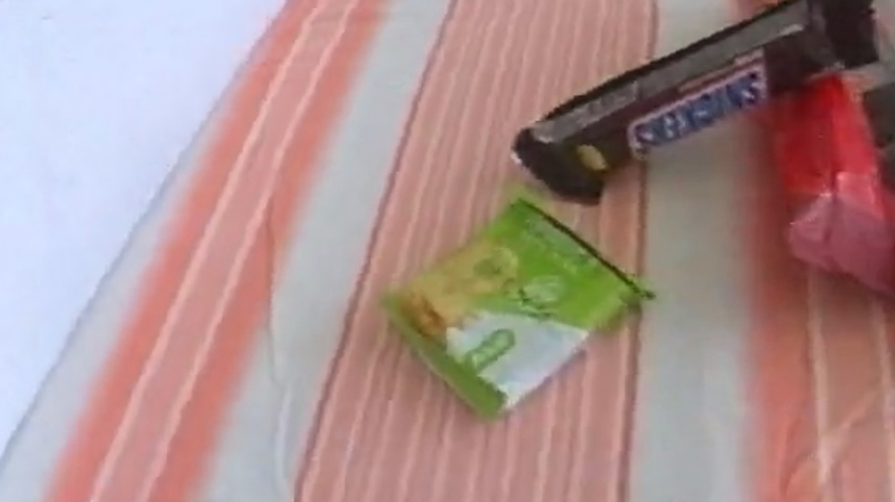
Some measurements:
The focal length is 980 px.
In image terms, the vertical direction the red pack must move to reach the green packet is down.
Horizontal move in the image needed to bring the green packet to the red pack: right.
